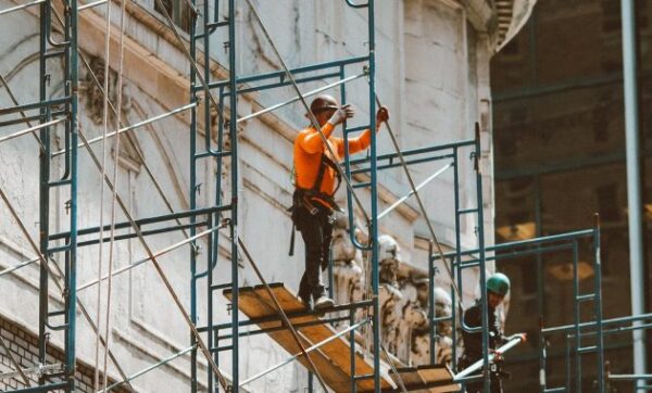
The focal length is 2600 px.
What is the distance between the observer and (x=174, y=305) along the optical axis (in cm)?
2361

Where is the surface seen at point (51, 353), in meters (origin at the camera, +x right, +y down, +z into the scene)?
(-2.23, 1.28, 21.09)

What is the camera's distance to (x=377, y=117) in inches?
853

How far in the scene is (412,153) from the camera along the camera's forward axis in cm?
2406

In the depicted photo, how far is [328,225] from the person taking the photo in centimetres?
2181

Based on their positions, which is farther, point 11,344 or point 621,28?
point 621,28

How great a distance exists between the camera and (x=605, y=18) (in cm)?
5281

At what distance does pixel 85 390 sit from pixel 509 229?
104 feet

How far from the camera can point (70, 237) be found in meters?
18.8

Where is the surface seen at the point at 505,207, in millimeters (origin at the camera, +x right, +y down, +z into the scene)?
(3655, 232, 52781)

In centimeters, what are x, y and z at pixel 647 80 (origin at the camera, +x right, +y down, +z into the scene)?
(631, -227, 5100)

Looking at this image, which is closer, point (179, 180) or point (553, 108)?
point (179, 180)

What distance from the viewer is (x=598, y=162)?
52.2 m

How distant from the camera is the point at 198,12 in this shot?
2270cm

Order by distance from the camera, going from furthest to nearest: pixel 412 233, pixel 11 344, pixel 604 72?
pixel 604 72 > pixel 412 233 > pixel 11 344

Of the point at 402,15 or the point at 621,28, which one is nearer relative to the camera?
the point at 402,15

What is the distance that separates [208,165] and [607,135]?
27.9m

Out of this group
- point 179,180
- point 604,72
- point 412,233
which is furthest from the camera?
point 604,72

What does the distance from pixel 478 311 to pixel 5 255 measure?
4.77m

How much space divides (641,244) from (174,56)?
88.5ft

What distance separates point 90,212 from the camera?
2253cm

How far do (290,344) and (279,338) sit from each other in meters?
0.19

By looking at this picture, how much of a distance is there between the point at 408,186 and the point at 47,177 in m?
12.0
